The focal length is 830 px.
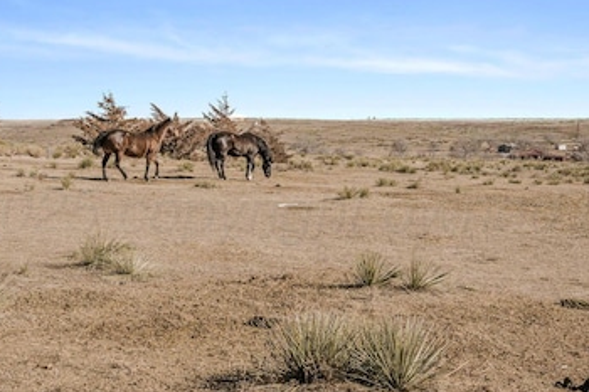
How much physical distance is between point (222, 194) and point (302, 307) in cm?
1430

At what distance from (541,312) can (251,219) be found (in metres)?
9.43

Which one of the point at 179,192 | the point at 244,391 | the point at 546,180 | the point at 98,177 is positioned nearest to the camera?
the point at 244,391

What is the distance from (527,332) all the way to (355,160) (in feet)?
120

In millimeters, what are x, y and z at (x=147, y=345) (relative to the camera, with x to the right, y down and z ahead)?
(-1260, 1289, 7213)

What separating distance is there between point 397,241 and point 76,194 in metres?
10.3

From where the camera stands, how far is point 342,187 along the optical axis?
2661 centimetres

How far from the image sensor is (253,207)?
19.6 metres

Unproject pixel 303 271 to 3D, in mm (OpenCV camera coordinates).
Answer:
(126, 1000, 10950)

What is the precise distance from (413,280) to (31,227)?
8.24 m

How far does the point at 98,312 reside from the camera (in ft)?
27.8

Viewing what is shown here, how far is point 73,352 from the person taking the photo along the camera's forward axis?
700cm

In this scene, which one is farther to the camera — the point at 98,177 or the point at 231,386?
the point at 98,177

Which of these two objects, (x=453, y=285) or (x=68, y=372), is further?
(x=453, y=285)

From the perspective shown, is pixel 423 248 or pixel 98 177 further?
pixel 98 177

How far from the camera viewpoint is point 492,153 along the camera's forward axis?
59.9 metres

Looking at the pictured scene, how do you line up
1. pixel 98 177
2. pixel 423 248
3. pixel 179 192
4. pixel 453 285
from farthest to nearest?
pixel 98 177
pixel 179 192
pixel 423 248
pixel 453 285

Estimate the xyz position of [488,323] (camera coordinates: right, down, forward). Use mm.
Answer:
(1892, 1246, 7955)

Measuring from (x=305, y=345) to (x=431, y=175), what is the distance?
2886cm

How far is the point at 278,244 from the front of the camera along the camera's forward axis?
537 inches

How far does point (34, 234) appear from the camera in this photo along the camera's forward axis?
561 inches

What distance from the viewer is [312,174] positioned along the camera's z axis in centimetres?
3328

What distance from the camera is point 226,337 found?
745 cm
